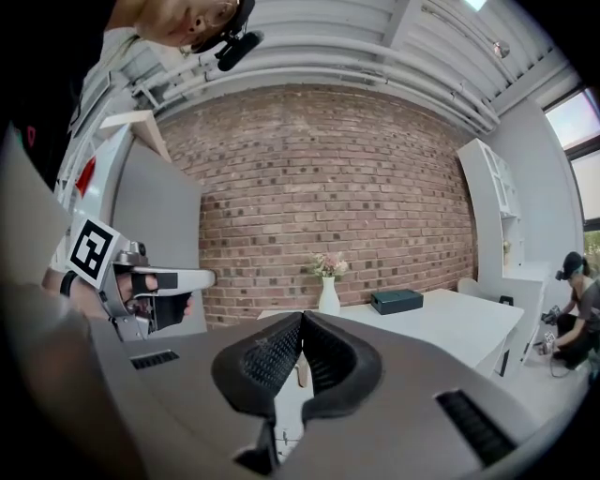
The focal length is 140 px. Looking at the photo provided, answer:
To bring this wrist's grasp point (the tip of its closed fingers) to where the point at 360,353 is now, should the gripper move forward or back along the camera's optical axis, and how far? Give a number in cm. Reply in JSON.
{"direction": "back", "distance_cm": 5.4}

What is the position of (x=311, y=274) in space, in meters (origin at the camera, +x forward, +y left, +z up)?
(0.797, -0.048, -0.196)

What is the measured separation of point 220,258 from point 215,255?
4.4 cm

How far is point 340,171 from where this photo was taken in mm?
850

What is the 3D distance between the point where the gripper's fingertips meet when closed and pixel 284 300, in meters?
0.75

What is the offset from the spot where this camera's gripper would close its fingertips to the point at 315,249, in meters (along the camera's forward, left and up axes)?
(0.701, -0.077, -0.003)

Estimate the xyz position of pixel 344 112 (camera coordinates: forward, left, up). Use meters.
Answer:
(0.896, -0.335, 1.037)

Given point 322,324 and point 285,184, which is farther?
point 285,184

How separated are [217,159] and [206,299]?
0.97 meters

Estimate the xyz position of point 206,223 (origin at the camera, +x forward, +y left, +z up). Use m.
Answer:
(0.810, 0.626, 0.108)

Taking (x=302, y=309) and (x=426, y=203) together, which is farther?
(x=426, y=203)

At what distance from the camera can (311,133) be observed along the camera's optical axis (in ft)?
2.85

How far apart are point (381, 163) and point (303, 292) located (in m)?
1.01

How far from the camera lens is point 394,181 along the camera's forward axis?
0.85m

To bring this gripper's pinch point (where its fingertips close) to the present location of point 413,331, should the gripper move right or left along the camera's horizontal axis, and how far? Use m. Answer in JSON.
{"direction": "right", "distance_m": 0.437}

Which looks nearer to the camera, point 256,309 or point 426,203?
point 256,309

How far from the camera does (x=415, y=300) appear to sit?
1.914 ft

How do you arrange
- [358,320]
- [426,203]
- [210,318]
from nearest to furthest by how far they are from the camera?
[358,320], [210,318], [426,203]

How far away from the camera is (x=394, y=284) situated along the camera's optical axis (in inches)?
31.45

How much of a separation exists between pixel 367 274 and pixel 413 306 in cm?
31.4

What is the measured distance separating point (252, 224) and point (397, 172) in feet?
3.48

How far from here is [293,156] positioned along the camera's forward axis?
2.794 feet

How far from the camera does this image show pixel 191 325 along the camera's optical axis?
1.914ft

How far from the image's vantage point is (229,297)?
2.558 ft

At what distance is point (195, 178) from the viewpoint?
2.728ft

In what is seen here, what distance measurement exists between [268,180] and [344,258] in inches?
26.25

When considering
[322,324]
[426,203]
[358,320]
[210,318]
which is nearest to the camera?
[322,324]
